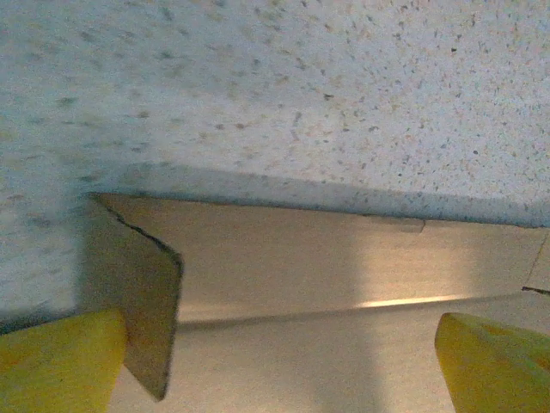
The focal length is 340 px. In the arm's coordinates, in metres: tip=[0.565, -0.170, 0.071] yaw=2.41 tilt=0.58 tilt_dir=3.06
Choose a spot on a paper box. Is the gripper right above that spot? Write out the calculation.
Paper box: at (344, 275)
Spot straight below the gripper: (221, 272)
Offset right in the image ≈ 0.063 m
Offset up in the image ≈ -0.010 m
Image right, in the arm's axes = (cos(yaw), sin(yaw)) = (cos(2.41), sin(2.41)) = (-0.744, 0.668)
Image up, in the arm's axes = (-sin(yaw), cos(yaw)) = (-0.668, -0.744)
Move = offset right * image right + offset up * image up = 0.063 * (-0.744, 0.668) + (-0.010) * (-0.668, -0.744) = (-0.040, 0.050) m
New position = tip + move = (0.565, -0.170) + (-0.040, 0.050) = (0.525, -0.120) m
Length of the move = sqrt((-0.040)^2 + 0.050^2) = 0.064 m
Lined up (within 0.02 m)? 0.064 >= 0.02, so no
